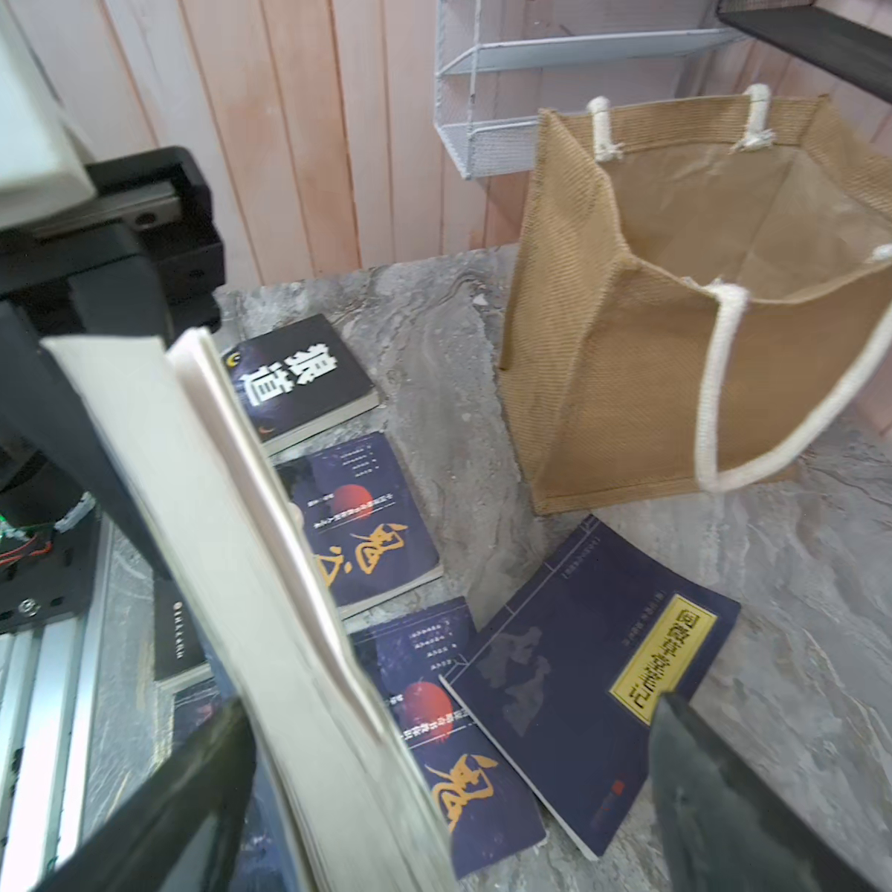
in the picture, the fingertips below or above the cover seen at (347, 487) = below
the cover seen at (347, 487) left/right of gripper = left
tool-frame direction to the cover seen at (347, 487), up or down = down
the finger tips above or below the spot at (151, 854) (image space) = above
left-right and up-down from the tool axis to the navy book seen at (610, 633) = right: 11.0 centimetres; down: 19.1 centimetres
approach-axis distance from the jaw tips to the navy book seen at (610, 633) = 20.4 centimetres
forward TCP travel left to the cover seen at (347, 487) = 31.2 centimetres
